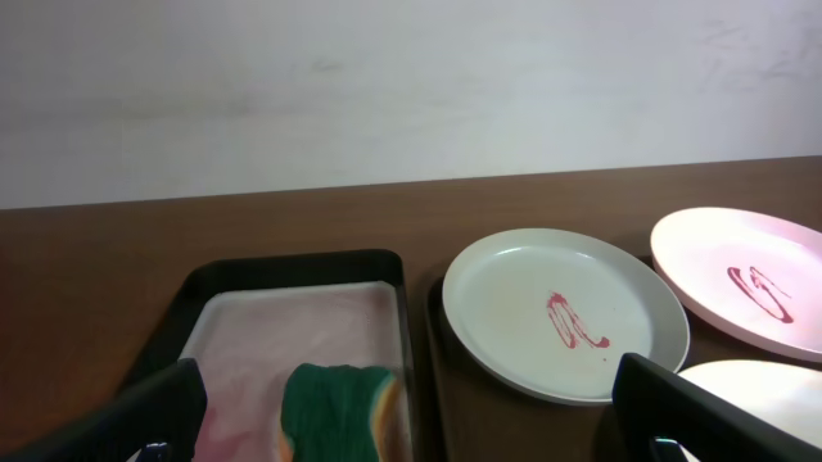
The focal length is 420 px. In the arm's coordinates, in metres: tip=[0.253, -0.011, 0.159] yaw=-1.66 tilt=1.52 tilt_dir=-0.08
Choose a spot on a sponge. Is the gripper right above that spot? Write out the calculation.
Sponge: at (337, 410)
Spot straight below the gripper: below the image
Error right in the image ≈ -0.048 m
Error up in the image ≈ 0.097 m
Image right, in the arm's axes = (cos(yaw), sin(yaw)) = (cos(-1.66), sin(-1.66)) = (-0.089, -0.996)
Image up, in the arm's axes = (-sin(yaw), cos(yaw)) = (0.996, -0.089)
Move = error right × image right + error up × image up = -0.048 × (-0.089, -0.996) + 0.097 × (0.996, -0.089) = (0.101, 0.039) m
Target = tip + move = (0.253, -0.011) + (0.101, 0.039) = (0.354, 0.028) m
Length of the move = √(0.101² + 0.039²) = 0.108 m
Lined up (within 0.02 m)? 0.108 ≥ 0.02, so no
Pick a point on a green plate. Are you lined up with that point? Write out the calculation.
Green plate: at (564, 315)
Spot straight below the gripper: below the image
Error right in the image ≈ 0.122 m
Error up in the image ≈ 0.201 m
Image right, in the arm's axes = (cos(yaw), sin(yaw)) = (cos(-1.66), sin(-1.66)) = (-0.089, -0.996)
Image up, in the arm's axes = (-sin(yaw), cos(yaw)) = (0.996, -0.089)
Move = error right × image right + error up × image up = 0.122 × (-0.089, -0.996) + 0.201 × (0.996, -0.089) = (0.189, -0.139) m
Target = tip + move = (0.253, -0.011) + (0.189, -0.139) = (0.442, -0.150) m
Length of the move = √(0.189² + (-0.139)²) = 0.235 m
Lined up (within 0.02 m)? 0.235 ≥ 0.02, so no
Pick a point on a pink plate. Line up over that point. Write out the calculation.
Pink plate: at (753, 279)
Spot straight below the gripper: below the image
Error right in the image ≈ 0.304 m
Error up in the image ≈ 0.240 m
Image right, in the arm's axes = (cos(yaw), sin(yaw)) = (cos(-1.66), sin(-1.66)) = (-0.089, -0.996)
Image up, in the arm's axes = (-sin(yaw), cos(yaw)) = (0.996, -0.089)
Move = error right × image right + error up × image up = 0.304 × (-0.089, -0.996) + 0.240 × (0.996, -0.089) = (0.212, -0.324) m
Target = tip + move = (0.253, -0.011) + (0.212, -0.324) = (0.465, -0.335) m
Length of the move = √(0.212² + (-0.324)²) = 0.387 m
Lined up to begin with (within 0.02 m)? 0.387 ≥ 0.02, so no
